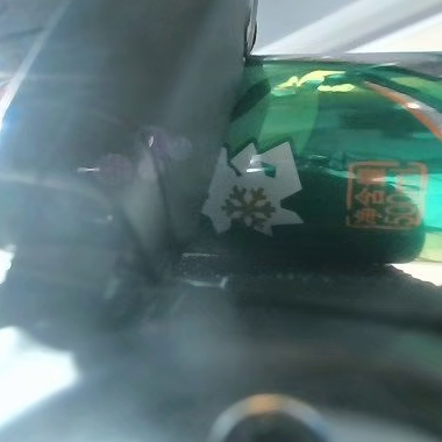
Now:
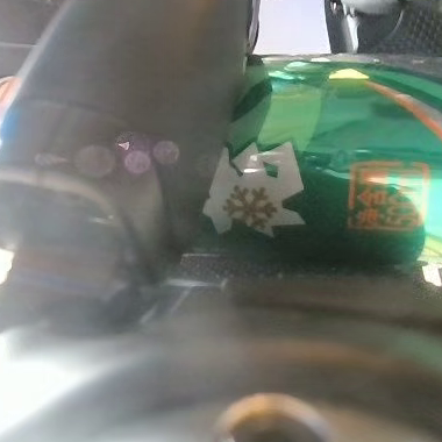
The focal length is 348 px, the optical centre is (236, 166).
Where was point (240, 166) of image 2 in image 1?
moved
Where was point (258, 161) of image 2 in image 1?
moved
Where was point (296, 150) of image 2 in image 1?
moved
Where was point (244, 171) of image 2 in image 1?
moved
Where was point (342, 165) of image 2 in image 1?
moved
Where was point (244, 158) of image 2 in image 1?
moved
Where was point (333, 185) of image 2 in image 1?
moved
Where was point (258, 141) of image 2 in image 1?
moved
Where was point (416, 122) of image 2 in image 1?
moved
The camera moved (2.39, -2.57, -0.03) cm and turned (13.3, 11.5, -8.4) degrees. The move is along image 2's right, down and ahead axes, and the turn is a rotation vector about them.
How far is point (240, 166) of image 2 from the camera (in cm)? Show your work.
Same point in image 1: it moved, so can't triangulate
Depth by eye ≈ 6.9 cm
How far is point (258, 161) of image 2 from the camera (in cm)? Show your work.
Same point in image 1: it moved, so can't triangulate
Depth by eye ≈ 6.9 cm
